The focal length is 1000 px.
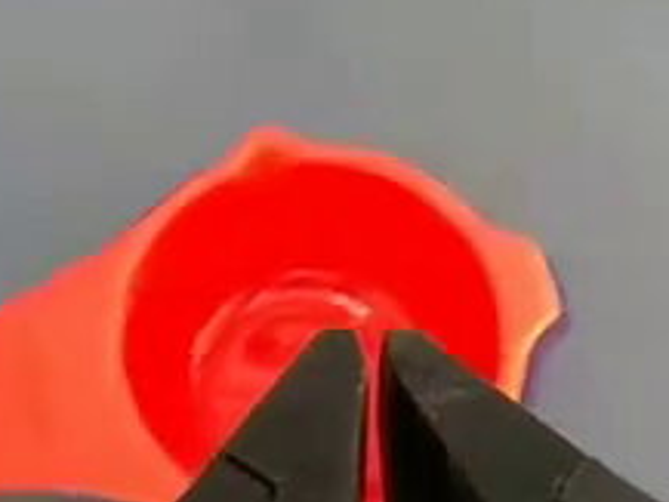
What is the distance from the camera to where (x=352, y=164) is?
206mm

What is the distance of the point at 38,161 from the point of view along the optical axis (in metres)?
0.273

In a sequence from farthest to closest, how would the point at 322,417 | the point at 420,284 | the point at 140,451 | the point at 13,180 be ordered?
1. the point at 13,180
2. the point at 420,284
3. the point at 140,451
4. the point at 322,417

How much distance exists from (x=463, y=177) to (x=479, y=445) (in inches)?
7.86

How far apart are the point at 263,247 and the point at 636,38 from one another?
0.142 metres

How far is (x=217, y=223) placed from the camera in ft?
0.679

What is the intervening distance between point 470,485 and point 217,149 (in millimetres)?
212

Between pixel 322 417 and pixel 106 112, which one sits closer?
pixel 322 417

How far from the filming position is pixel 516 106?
0.929 feet

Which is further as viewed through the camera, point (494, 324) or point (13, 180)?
point (13, 180)

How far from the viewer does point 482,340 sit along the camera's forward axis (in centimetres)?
19.5

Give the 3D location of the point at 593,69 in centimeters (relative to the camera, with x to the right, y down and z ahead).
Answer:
(7.3, -5.2, 28.8)

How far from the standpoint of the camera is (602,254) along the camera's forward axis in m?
0.265

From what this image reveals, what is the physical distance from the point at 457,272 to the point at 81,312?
7.4 centimetres

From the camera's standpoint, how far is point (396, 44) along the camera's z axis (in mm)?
291

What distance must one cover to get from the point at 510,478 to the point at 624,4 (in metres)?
0.252

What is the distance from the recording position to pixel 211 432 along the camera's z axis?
0.203 m

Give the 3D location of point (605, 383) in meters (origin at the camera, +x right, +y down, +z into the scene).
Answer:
(0.066, 0.032, 0.250)

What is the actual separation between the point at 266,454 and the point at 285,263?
0.143m

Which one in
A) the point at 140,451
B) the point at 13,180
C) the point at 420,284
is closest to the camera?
the point at 140,451

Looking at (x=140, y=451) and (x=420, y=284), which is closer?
(x=140, y=451)

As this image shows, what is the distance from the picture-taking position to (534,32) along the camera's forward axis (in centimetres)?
29.3

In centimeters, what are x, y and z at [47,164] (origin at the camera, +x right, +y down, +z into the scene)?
(-7.9, -2.4, 27.3)
